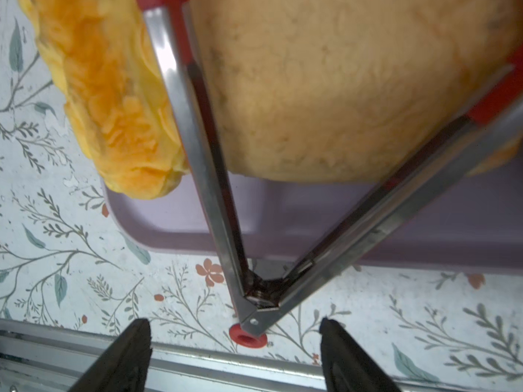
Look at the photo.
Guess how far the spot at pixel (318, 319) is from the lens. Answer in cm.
14.8 cm

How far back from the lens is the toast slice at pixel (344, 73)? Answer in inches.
2.9 in

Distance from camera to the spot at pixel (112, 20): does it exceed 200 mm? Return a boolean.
false

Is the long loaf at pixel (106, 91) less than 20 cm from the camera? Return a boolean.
true

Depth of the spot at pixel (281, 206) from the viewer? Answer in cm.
13.4 cm

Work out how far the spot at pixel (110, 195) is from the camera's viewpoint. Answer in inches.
5.8 in

